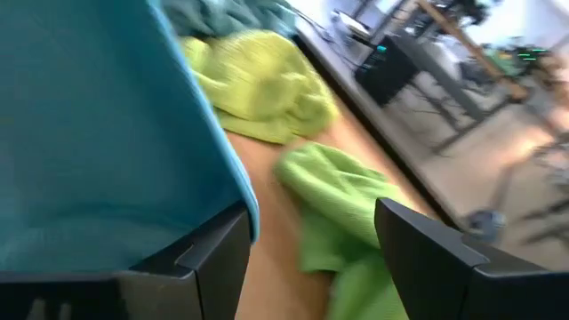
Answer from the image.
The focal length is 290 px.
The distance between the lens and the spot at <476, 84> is 2.9 m.
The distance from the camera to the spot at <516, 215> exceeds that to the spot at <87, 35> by 2.7 m.
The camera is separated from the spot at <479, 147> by 3.3 m.
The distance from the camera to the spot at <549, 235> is 2.8 m.
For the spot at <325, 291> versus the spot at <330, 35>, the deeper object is the spot at <330, 35>.
